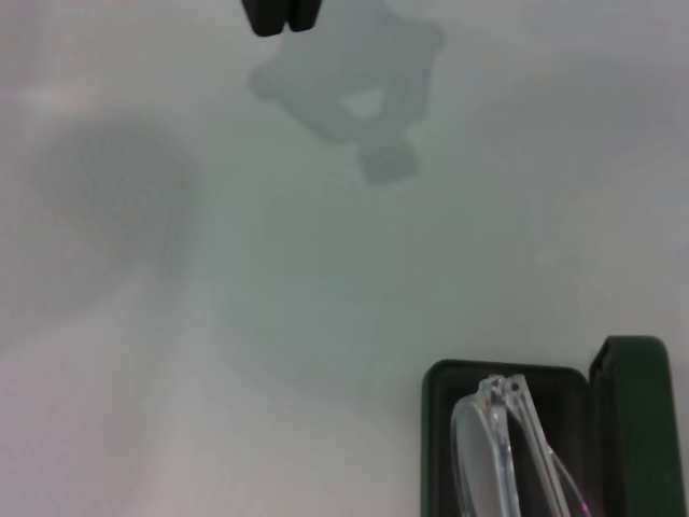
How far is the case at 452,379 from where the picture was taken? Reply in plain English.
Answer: It's roughly 26.3 cm from the lens.
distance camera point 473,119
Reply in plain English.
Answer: That's 31.0 cm.
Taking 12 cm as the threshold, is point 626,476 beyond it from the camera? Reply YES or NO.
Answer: YES
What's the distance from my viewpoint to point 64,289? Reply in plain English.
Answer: Around 27.4 cm.
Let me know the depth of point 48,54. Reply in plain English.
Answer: Its depth is about 30.6 cm.
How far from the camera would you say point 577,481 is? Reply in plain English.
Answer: Depth: 25.1 cm.
